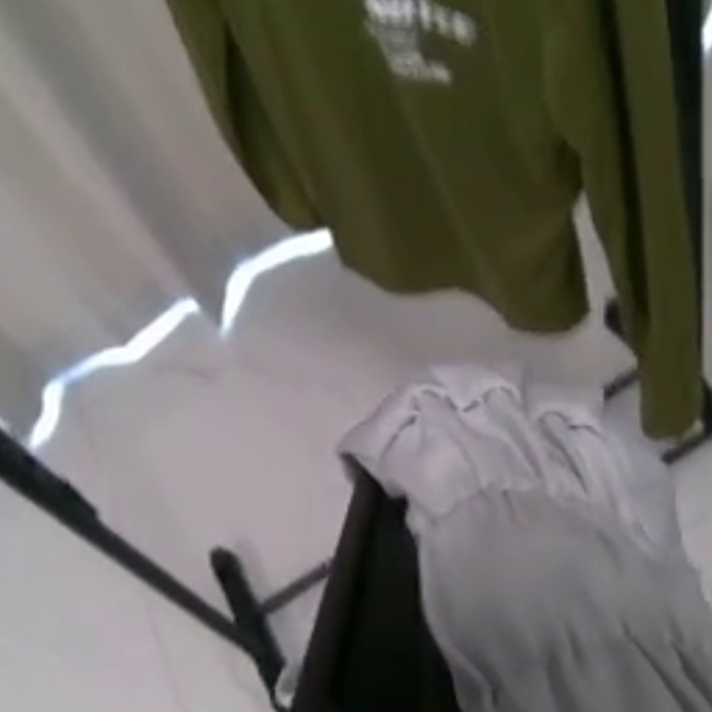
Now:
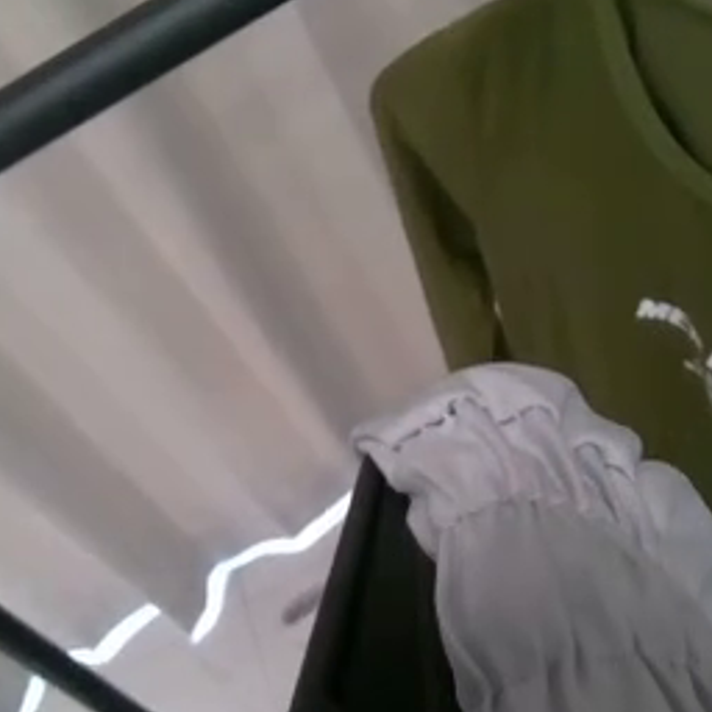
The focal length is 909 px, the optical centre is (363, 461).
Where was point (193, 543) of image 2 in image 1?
[25, 354]
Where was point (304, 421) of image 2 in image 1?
[122, 223]
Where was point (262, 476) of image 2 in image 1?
[87, 282]
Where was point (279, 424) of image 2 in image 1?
[98, 226]
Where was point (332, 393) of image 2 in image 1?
[147, 194]
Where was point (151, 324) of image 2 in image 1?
out of view
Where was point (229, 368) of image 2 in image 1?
[40, 163]
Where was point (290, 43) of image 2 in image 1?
out of view
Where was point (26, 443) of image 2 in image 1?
out of view
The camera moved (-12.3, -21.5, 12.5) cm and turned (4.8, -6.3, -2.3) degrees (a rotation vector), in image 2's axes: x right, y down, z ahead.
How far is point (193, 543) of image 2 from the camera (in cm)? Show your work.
Match in image 1: (25, 354)
Lens distortion: small
Without the rotation = (25, 354) rotated by (-4.8, 6.3, 2.3) degrees = (139, 422)
Disparity in y = 422 − 543 = -121 px
Pixels from centre = 422 − 461 = -39 px
Depth = (focal length × move down − pixels from centre × move ahead) ÷ disparity = (909 × (-21.5) − (-39) × 12.5) ÷ (-121) = (-19543.5 − (-487.5)) ÷ (-121) = -19056 ÷ (-121) = 157.5 cm
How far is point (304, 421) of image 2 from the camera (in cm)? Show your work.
Match in image 1: (122, 223)
Lens distortion: small
Without the rotation = (122, 223) rotated by (-4.8, 6.3, 2.3) degrees = (238, 300)
Disparity in y = 300 − 421 = -121 px
Pixels from centre = 300 − 461 = -161 px
Depth = (focal length × move down − pixels from centre × move ahead) ÷ disparity = (909 × (-21.5) − (-161) × 12.5) ÷ (-121) = (-19543.5 − (-2012.5)) ÷ (-121) = -17531 ÷ (-121) = 144.9 cm
